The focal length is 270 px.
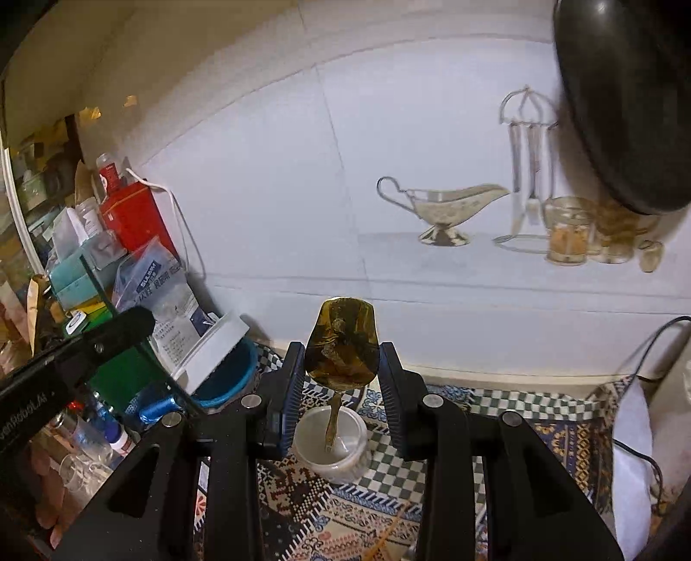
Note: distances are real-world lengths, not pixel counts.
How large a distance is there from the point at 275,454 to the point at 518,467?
66 mm

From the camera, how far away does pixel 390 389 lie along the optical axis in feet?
0.295

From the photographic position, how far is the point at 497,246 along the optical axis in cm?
24.0

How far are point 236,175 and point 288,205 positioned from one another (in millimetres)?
90

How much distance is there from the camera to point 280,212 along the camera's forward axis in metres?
0.331

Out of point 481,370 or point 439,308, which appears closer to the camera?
point 439,308

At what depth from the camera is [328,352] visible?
107 mm

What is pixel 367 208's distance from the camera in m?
0.281

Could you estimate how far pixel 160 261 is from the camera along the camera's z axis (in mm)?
405

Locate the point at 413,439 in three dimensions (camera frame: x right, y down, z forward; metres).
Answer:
(0.022, 0.044, 0.065)

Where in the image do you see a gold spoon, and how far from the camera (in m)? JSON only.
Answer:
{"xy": [341, 350], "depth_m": 0.106}

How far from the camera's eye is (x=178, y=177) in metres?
0.369

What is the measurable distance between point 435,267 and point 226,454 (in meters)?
0.279

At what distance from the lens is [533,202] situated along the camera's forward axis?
0.645ft

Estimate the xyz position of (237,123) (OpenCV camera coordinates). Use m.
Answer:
(-0.127, -0.203, 0.273)

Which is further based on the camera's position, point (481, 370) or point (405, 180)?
point (481, 370)

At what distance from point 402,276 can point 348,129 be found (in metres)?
0.178

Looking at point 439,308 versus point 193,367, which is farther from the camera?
point 193,367
